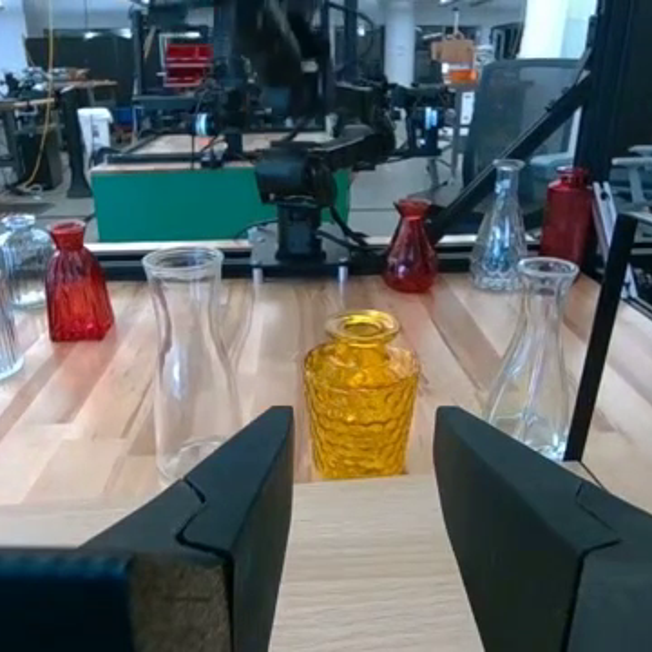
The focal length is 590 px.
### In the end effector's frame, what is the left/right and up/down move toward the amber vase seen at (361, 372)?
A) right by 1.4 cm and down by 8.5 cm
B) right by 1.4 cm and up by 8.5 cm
A)

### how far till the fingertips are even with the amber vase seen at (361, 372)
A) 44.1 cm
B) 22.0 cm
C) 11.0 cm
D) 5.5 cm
B)

